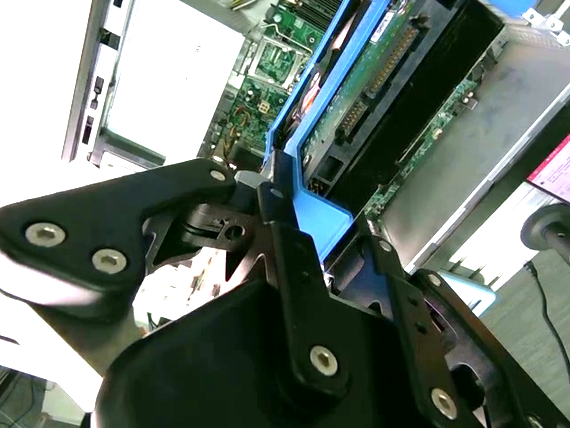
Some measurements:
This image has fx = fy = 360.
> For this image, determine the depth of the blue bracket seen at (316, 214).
5.2 inches
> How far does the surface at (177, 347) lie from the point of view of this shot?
2.4 inches
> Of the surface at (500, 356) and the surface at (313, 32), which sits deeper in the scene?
the surface at (313, 32)
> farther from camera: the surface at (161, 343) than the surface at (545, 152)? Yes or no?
no
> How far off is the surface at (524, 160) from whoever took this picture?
11.5 inches
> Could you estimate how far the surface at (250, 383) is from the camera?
2.4 inches
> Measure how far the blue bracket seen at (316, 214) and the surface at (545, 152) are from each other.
10.2 inches
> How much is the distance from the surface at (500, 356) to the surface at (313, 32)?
14.7 inches
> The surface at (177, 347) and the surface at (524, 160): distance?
12.7 inches
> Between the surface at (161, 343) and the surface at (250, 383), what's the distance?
0.7 inches
